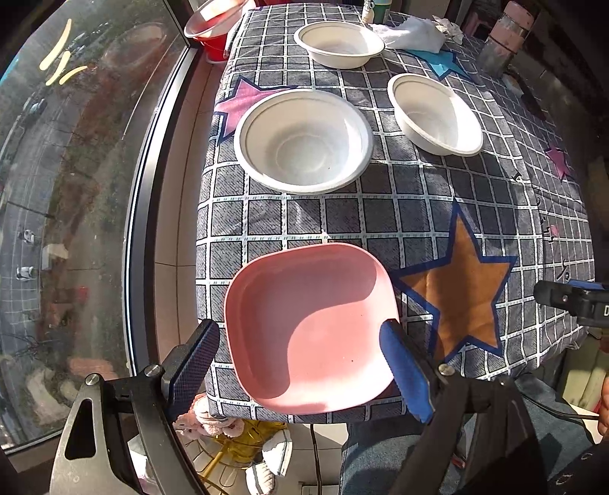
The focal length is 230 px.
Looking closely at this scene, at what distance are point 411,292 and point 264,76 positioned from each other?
338 mm

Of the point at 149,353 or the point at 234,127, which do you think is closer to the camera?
the point at 234,127

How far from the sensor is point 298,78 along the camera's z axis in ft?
0.850

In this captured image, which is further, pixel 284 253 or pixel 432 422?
pixel 284 253

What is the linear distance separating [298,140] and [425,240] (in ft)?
0.586

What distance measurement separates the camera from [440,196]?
226mm

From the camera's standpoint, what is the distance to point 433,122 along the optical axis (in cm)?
23.9

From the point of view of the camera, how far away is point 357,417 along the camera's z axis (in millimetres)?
195

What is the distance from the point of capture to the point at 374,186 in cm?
23.3

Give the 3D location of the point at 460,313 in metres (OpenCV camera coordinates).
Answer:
(0.176, 0.060, 0.207)

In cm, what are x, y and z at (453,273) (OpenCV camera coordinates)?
(16.7, 1.6, 21.4)

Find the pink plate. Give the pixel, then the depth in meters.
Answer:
[310, 331], 0.204 meters

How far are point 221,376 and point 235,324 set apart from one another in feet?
0.238

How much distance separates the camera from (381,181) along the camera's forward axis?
23.3 cm

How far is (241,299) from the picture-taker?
0.197 metres

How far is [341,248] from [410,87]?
0.234 metres

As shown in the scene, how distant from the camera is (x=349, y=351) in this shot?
0.198m

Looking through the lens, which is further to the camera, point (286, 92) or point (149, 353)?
point (149, 353)
